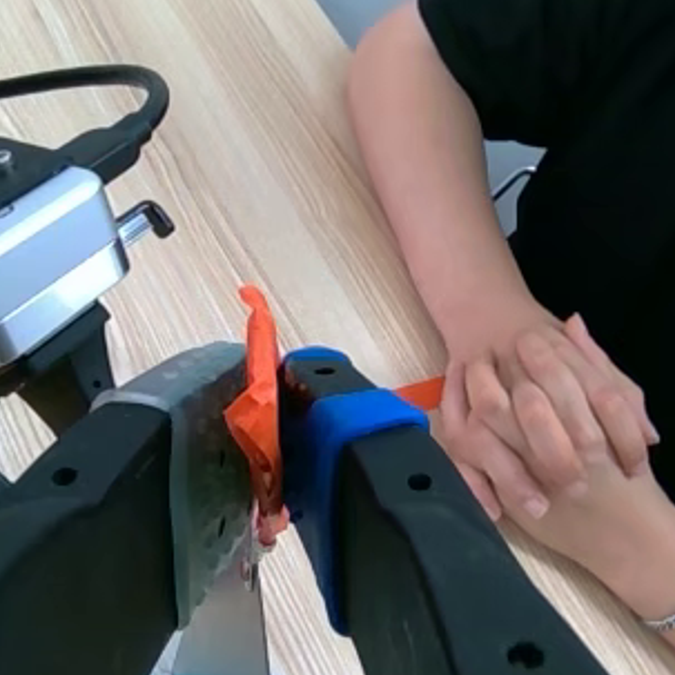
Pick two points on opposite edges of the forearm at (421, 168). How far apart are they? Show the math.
Physical size ~ 7.9 cm
Edges: (374, 187), (480, 147)
Size in the image = sqrt((480 - 374)**2 + (187 - 147)**2) = 113 px
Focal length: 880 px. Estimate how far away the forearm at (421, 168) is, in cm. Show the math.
Distance = focal length * physical size / size in the image = 880 * 7.9 / 113 = 61.5 cm
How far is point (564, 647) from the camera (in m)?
0.067
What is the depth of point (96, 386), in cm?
26.1
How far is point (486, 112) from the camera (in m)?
0.636
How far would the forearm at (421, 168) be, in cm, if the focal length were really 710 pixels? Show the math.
Distance = focal length * physical size / size in the image = 710 * 7.9 / 113 = 49.6 cm
